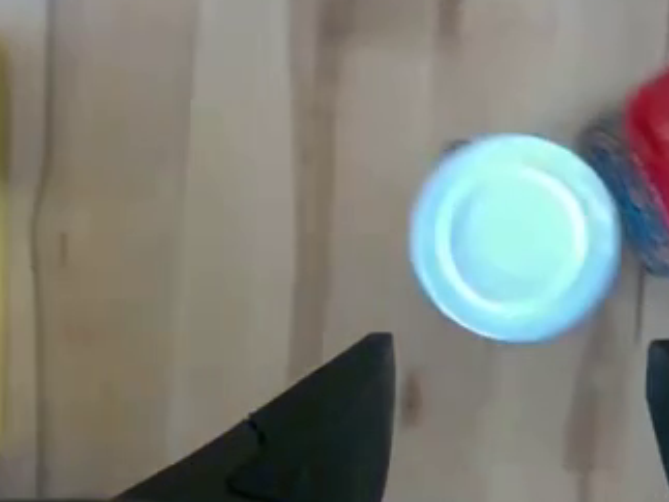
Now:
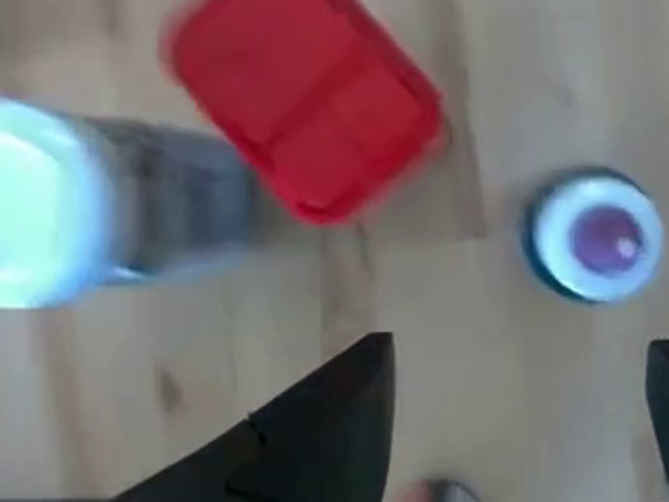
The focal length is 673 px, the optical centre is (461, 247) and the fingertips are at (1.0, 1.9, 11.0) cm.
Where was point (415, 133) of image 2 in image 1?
out of view
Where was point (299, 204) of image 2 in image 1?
out of view
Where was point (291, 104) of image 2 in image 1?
out of view
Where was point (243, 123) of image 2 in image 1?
out of view
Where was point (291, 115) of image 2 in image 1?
out of view
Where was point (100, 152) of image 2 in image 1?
[616, 209]
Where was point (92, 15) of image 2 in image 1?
[428, 22]
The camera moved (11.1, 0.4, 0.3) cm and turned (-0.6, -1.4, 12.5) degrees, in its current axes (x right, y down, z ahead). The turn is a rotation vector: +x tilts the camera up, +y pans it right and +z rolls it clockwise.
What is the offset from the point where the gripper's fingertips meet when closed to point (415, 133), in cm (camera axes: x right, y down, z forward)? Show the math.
Same point in image 1: out of view, so can't triangulate
Depth ≈ 16.2 cm
Right of the camera = (x - centre x) × depth / focal length = (415 - 461) × 16.2 / 673 = -1.1 cm
Down from the camera = (y - centre y) × depth / focal length = (133 - 247) × 16.2 / 673 = -2.7 cm
From the fingertips = (right, down, depth) - fingertips = (-1.1, -2.7, 16.2) - (1.0, 1.9, 11.0) = (-2.1, -4.6, 5.2) cm
Between the fingers? no
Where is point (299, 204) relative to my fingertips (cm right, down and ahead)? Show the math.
Same point in image 1: out of view, so can't triangulate
Depth ≈ 16.6 cm
Right of the camera = (x - centre x) × depth / focal length = (299 - 461) × 16.6 / 673 = -4.0 cm
Down from the camera = (y - centre y) × depth / focal length = (204 - 247) × 16.6 / 673 = -1.1 cm
From the fingertips = (right, down, depth) - fingertips = (-4.0, -1.1, 16.6) - (1.0, 1.9, 11.0) = (-5.0, -3.0, 5.6) cm
Between the fingers? no
